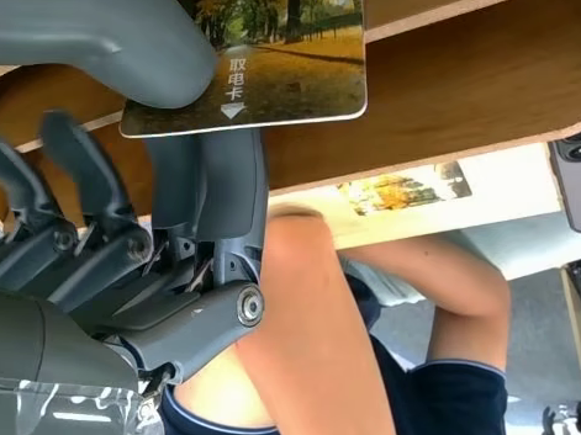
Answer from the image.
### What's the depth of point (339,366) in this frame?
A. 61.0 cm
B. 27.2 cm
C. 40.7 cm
C

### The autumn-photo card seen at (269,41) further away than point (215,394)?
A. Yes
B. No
B

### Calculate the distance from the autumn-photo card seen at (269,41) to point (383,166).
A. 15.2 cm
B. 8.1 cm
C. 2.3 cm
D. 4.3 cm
D

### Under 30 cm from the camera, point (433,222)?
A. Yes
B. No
B

